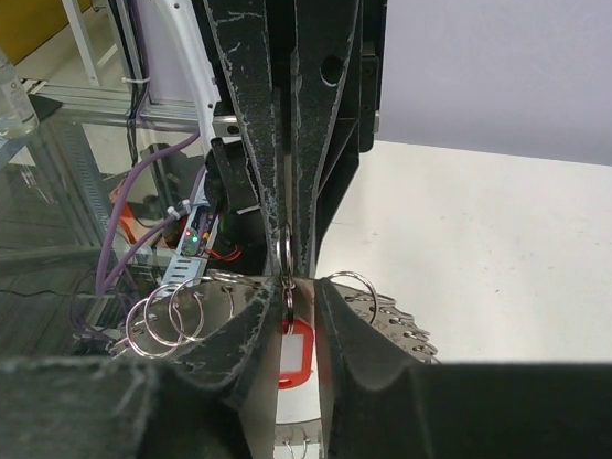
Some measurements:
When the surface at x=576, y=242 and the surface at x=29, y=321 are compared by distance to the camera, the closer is the surface at x=29, y=321.
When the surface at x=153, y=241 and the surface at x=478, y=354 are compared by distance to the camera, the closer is the surface at x=478, y=354.
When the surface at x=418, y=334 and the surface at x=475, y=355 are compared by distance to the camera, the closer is the surface at x=418, y=334.
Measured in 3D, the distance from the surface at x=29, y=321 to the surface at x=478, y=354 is 20 inches.
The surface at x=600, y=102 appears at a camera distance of 27 inches.
